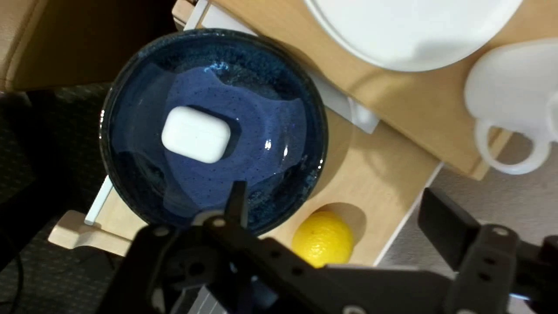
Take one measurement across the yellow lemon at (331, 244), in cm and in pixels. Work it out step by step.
Actual size ≈ 6.5 cm
Endpoints: (302, 223), (349, 258)
Apparent size = √((349 - 302)² + (258 - 223)²) = 59 px
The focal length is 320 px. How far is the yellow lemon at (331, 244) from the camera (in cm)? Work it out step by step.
Distance from the camera = focal length · actual size / apparent size = 320 · 6.5 / 59 = 35.3 cm
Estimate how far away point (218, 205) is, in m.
0.348
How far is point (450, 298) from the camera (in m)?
0.074
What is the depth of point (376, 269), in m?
0.097
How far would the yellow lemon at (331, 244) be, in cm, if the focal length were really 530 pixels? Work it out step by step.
Distance from the camera = focal length · actual size / apparent size = 530 · 6.5 / 59 = 58.4 cm
